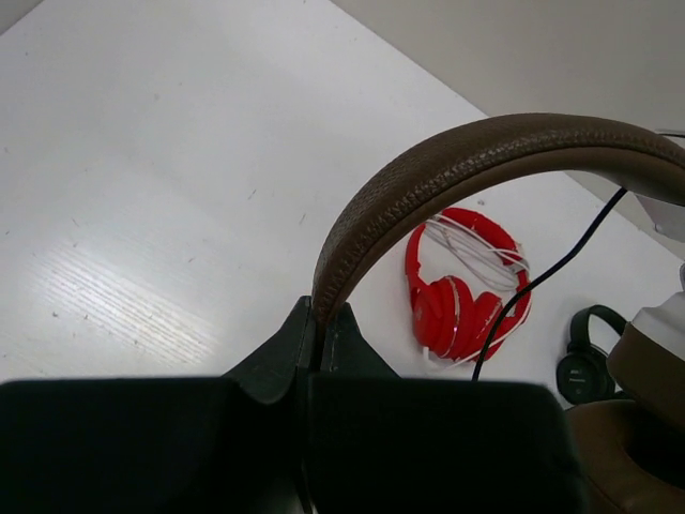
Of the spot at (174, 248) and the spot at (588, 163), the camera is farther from the spot at (174, 248).
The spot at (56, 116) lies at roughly 43.2 centimeters from the camera.
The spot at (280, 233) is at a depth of 48.3 centimeters.
